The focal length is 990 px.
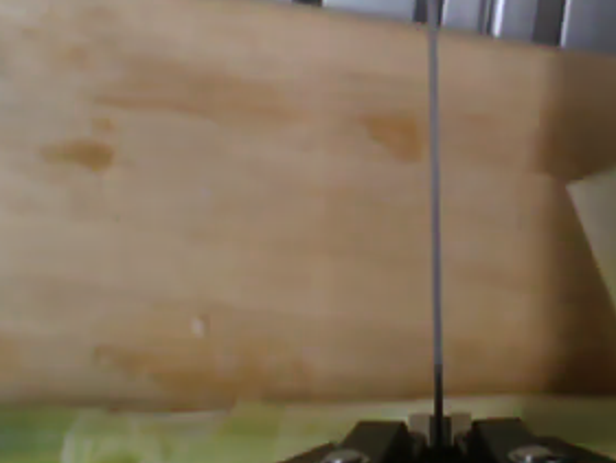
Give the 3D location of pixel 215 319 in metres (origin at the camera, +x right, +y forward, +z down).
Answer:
(-0.029, 0.330, 0.028)

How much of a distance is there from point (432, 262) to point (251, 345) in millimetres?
67

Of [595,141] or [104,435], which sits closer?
[595,141]

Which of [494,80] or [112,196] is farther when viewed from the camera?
[112,196]

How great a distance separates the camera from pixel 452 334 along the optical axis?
31.9 cm

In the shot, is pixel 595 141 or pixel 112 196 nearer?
pixel 595 141

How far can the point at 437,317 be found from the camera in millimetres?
312

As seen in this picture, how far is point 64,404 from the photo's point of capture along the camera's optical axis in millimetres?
342

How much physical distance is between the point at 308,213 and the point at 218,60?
0.182 feet

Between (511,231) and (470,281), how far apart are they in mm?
21

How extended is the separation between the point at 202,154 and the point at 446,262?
84 mm

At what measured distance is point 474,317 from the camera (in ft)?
1.04

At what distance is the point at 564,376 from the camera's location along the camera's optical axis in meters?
0.32

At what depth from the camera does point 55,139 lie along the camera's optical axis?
326 mm

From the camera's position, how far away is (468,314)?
0.32m

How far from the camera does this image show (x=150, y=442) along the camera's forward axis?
321 millimetres

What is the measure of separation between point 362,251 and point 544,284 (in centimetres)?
5.9

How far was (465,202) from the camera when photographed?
310mm

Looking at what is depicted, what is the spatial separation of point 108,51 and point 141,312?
8.4 cm

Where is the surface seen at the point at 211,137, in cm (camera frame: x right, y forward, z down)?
(-3.0, 31.8, -3.0)

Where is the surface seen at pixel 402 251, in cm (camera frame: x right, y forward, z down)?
(3.0, 31.6, 0.6)
